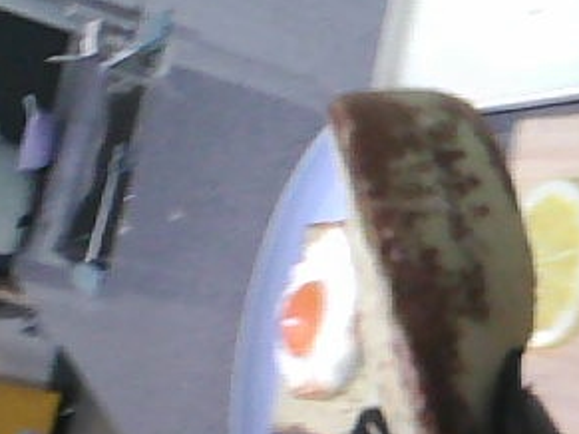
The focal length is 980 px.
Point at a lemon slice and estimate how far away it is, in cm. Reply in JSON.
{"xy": [564, 216], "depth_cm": 32.9}
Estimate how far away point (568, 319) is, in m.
0.314
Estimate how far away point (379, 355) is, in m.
0.105
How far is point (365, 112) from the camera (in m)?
0.114
